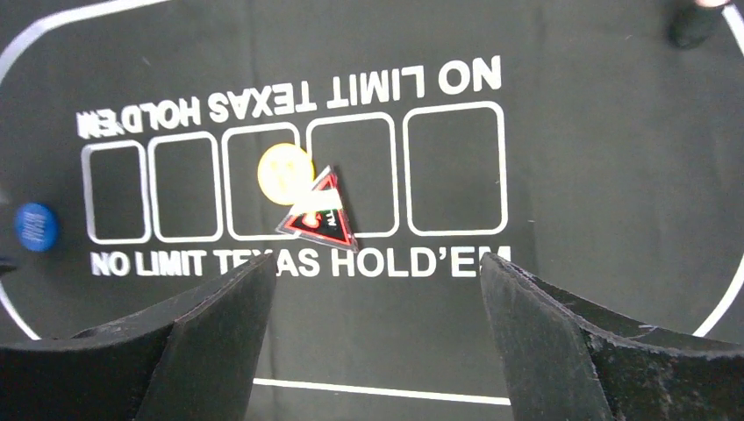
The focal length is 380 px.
Relative to the gripper in the camera image, which side does the blue disc occupy, left or right? Answer: left
To place a caption next to the blue disc outside the gap between the blue disc and the gripper, should it sit to the right or left of the blue disc? Answer: left
